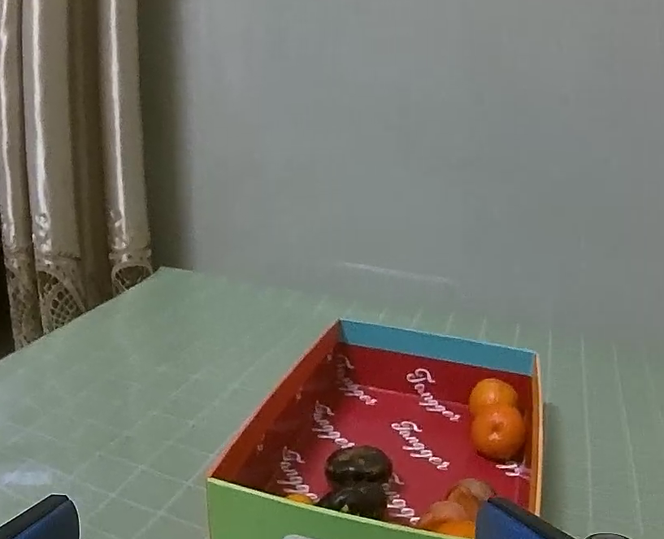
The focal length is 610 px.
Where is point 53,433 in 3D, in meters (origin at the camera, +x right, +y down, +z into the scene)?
(-0.206, 0.118, 0.403)

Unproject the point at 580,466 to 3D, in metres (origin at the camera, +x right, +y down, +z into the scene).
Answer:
(0.185, 0.137, 0.402)

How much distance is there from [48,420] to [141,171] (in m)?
0.445

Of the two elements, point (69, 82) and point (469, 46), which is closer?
point (469, 46)

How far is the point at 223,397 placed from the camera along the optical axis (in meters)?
0.474

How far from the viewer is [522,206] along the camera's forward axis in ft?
2.229

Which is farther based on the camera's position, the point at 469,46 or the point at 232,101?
the point at 232,101

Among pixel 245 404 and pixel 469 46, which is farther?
pixel 469 46

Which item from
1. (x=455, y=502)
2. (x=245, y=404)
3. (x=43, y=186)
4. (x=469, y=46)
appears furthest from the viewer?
(x=43, y=186)

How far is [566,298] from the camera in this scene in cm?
68.3

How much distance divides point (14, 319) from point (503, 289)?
0.647 m

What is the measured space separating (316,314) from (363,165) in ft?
0.647

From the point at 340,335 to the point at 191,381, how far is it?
0.433 ft

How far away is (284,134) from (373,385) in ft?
1.281

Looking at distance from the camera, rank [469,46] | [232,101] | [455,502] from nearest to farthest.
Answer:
[455,502] < [469,46] < [232,101]

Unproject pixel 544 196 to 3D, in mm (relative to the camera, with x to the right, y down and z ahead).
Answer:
(245, -89, 668)

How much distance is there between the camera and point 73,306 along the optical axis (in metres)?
0.764

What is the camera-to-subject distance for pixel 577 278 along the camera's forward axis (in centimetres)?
67.4

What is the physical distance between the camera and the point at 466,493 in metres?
0.324

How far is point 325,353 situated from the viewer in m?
0.464

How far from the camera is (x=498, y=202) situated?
0.690 meters

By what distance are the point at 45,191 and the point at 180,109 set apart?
217 millimetres

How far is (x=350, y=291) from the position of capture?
782mm
